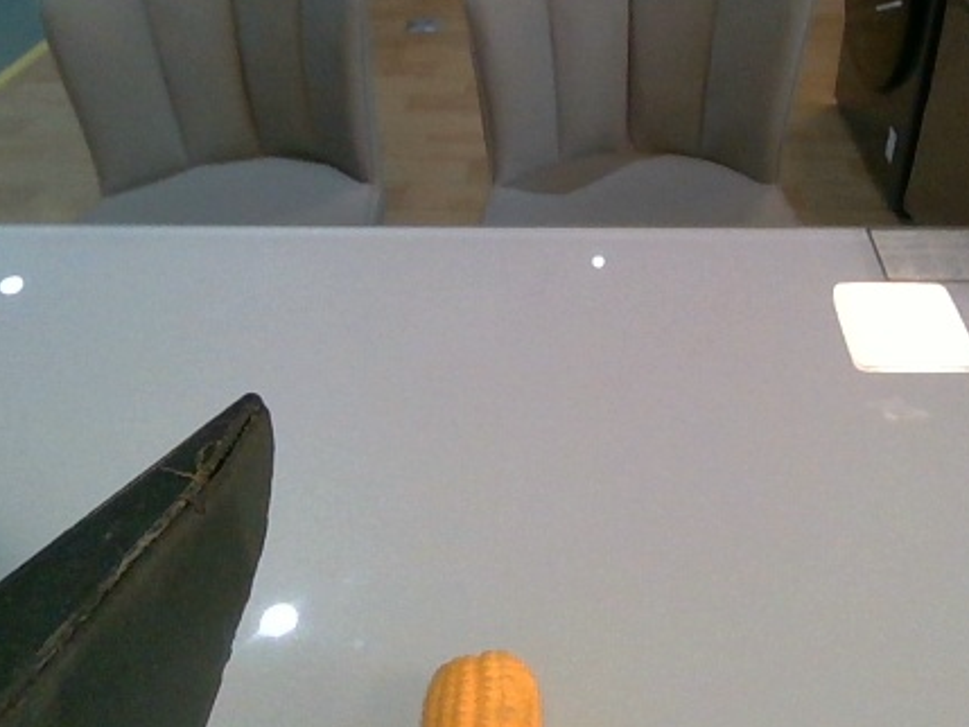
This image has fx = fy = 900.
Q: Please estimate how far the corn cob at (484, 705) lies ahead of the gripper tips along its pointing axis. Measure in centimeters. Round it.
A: roughly 15 centimeters
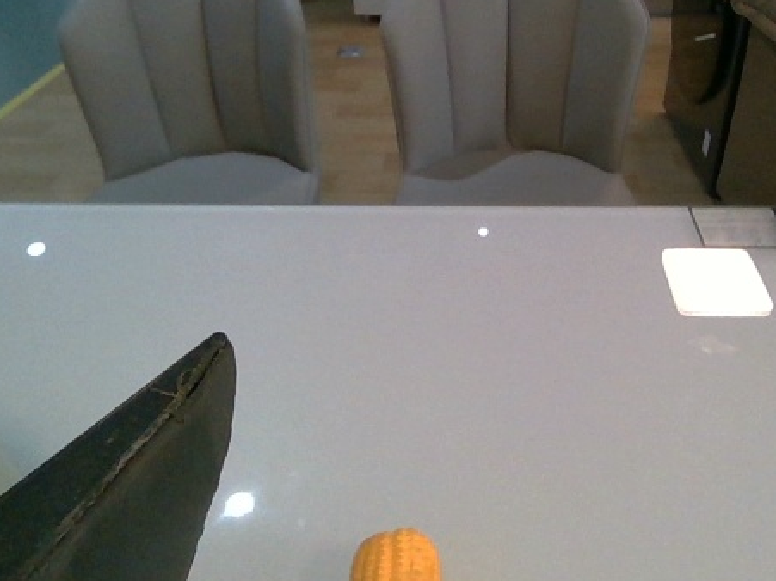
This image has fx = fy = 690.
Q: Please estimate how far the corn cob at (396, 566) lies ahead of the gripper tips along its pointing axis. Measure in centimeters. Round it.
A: roughly 15 centimeters
